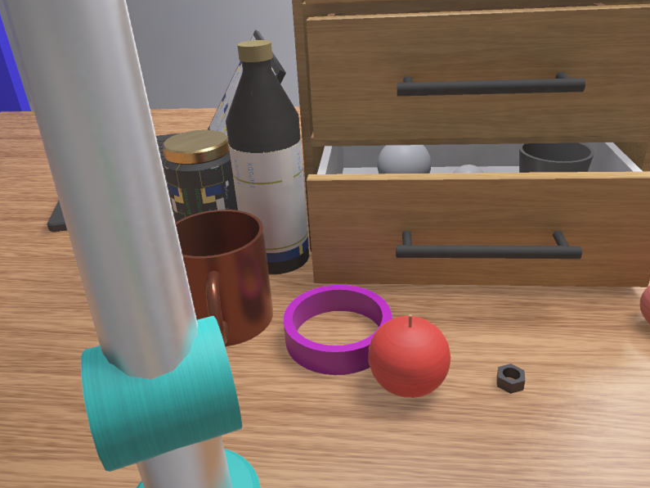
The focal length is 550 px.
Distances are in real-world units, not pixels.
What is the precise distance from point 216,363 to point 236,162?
30.0cm

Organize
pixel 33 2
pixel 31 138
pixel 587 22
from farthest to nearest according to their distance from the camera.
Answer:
pixel 31 138 → pixel 587 22 → pixel 33 2

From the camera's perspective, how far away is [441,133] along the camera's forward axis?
511 mm

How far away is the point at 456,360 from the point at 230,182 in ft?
1.016

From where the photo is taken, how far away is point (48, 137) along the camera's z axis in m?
0.215

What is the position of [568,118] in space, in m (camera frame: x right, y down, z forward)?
(0.218, -0.113, 0.493)

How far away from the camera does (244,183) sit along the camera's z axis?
1.714ft

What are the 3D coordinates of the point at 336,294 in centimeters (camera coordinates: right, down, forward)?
(1.0, 4.6, 49.9)

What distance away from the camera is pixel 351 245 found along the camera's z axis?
50.7cm

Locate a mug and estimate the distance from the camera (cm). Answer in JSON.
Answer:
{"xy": [227, 271], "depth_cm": 43.8}

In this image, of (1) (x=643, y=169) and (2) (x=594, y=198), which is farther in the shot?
(1) (x=643, y=169)

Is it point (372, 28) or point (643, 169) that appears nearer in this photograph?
point (372, 28)

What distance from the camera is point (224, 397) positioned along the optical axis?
0.249 meters

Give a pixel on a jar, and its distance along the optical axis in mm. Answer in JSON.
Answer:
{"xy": [199, 173], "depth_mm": 576}

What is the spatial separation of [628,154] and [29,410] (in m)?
0.587

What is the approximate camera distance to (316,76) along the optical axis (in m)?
0.496

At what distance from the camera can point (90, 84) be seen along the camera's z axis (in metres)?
0.208

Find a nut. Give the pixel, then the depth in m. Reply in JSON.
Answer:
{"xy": [511, 373], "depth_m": 0.423}

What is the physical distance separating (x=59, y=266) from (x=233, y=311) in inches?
10.28

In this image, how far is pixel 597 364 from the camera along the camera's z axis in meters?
0.432
